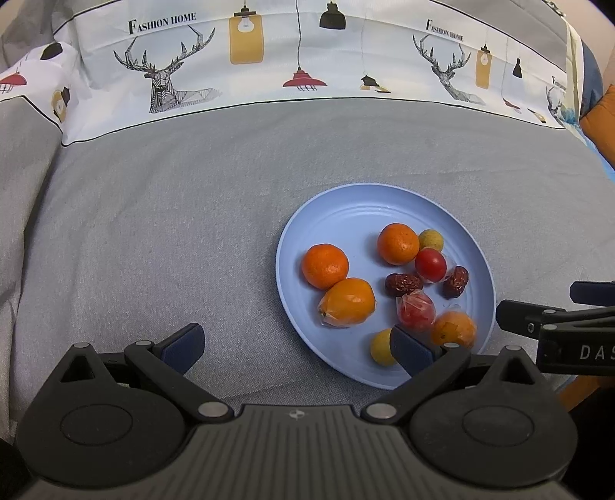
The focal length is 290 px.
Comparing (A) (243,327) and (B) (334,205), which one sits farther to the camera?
(B) (334,205)

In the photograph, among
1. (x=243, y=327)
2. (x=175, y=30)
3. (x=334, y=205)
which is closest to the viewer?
(x=243, y=327)

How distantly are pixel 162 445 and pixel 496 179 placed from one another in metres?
0.478

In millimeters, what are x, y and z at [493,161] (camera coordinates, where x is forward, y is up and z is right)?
(378, 159, 324)

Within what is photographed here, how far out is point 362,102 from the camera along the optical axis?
43.0 cm

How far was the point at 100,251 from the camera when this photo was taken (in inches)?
9.30

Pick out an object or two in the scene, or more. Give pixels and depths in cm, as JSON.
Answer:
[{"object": "red tomato", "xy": [431, 264], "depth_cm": 22.6}, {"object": "wrapped red fruit", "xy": [416, 312], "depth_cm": 20.0}, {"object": "wrapped orange", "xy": [348, 303], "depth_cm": 19.9}, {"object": "small yellow fruit", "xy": [431, 239], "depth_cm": 24.9}]

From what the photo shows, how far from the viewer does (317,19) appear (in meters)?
0.403

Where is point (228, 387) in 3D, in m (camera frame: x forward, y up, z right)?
(0.185, -0.094, -0.051)

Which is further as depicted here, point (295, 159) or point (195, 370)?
point (295, 159)

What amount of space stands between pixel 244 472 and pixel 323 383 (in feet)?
0.529

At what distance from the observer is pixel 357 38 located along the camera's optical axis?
1.453 ft

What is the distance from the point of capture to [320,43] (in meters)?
0.436

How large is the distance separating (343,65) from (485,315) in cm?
50.7

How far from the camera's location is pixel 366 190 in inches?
10.88

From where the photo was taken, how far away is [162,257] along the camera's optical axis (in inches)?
9.47

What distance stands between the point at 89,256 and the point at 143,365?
0.226 meters

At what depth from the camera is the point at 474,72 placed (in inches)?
20.88
